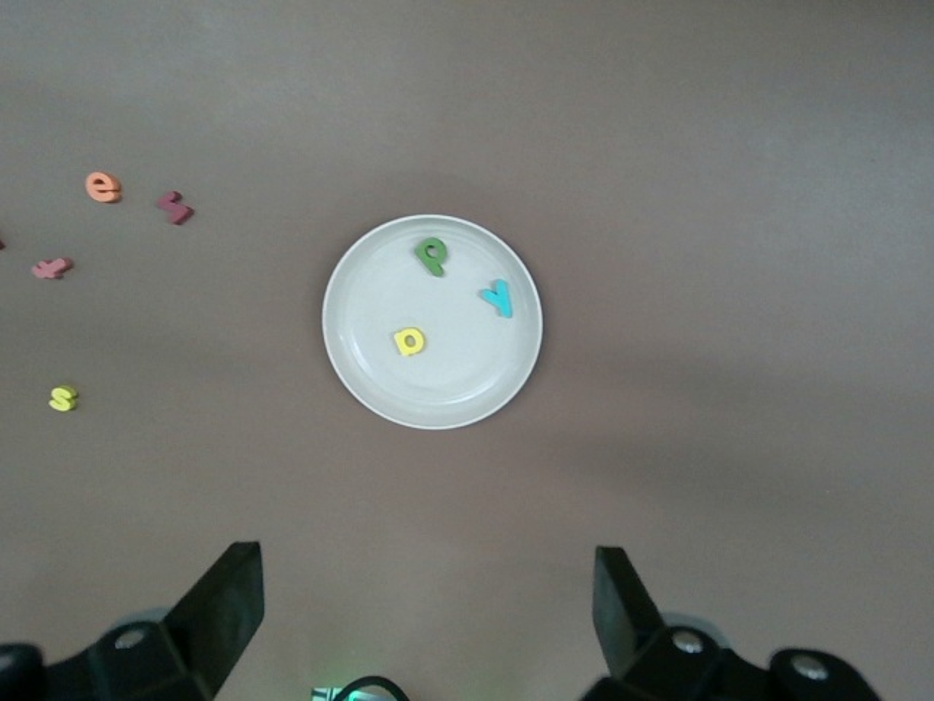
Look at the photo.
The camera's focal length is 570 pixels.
the plate at (x=432, y=307)_width - 199 mm
the plate at (x=432, y=307) distance from viewpoint - 529 mm
